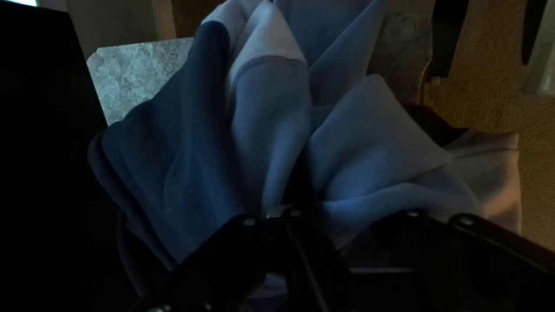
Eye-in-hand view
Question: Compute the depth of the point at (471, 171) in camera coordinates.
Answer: About 36.4 centimetres.

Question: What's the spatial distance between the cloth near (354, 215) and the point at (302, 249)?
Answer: About 3.5 centimetres.

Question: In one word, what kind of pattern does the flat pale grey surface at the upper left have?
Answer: Mottled

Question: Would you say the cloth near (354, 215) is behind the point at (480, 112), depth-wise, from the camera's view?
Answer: No.

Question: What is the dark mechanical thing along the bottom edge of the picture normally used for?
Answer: It looks like a gripper, which is used for grasping and picking up objects.

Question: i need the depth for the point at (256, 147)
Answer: About 14.3 centimetres.

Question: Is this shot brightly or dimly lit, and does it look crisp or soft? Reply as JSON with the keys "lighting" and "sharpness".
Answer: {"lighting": "dim", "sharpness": "soft"}

